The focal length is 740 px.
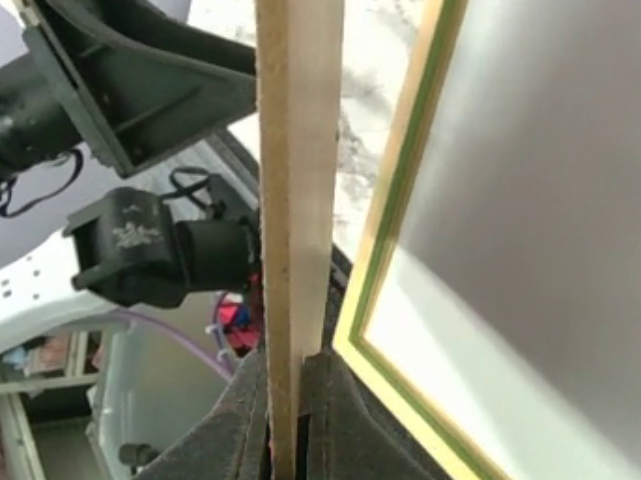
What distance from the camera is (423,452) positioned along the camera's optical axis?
457mm

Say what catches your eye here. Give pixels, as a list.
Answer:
- board (298, 62)

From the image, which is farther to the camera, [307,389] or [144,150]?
[144,150]

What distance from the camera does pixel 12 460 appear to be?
2839mm

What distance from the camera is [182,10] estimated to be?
815mm

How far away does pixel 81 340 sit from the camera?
9.070 feet

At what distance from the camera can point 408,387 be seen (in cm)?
46.4

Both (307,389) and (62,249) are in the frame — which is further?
(62,249)

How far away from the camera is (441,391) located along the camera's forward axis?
445mm

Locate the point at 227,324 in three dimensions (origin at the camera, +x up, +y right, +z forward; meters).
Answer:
(-0.080, -0.089, 0.699)

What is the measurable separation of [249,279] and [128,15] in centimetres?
26.4

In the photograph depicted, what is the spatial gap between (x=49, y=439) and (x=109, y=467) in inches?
83.46

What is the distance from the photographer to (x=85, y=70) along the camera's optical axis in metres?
0.366

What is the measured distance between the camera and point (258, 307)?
649mm

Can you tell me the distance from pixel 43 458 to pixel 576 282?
290.1cm

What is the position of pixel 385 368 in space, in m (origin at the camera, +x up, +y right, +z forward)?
(-0.085, 0.043, 0.478)

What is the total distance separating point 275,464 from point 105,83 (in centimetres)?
31.6

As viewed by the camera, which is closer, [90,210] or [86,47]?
[86,47]
